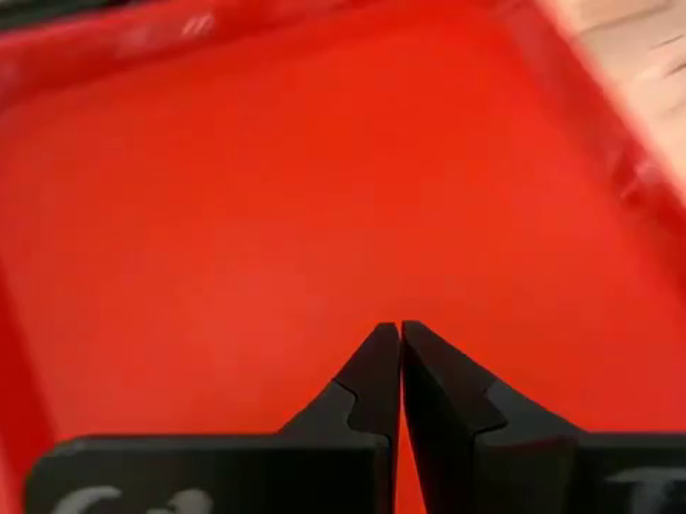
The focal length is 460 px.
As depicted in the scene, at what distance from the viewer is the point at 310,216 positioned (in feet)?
0.780

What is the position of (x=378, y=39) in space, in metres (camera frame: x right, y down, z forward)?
(0.021, -0.132, 0.281)

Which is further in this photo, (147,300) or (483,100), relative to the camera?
(483,100)

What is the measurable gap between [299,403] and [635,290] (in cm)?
19.5

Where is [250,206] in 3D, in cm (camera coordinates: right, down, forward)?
(-4.6, -2.5, 23.4)

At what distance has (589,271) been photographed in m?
0.253

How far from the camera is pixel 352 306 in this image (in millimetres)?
226

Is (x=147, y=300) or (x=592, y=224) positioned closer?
(x=147, y=300)

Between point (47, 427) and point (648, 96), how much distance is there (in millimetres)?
389

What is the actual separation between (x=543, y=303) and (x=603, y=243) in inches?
2.23

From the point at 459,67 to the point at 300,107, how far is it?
0.105 metres

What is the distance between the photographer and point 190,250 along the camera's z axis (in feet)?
0.731

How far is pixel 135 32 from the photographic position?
0.773 ft

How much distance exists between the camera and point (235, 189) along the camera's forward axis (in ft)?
0.774

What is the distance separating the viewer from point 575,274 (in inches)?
9.88

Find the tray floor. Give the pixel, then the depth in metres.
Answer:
[253, 214], 0.233 metres

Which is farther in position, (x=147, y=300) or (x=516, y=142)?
(x=516, y=142)

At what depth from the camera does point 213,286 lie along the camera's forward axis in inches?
8.64
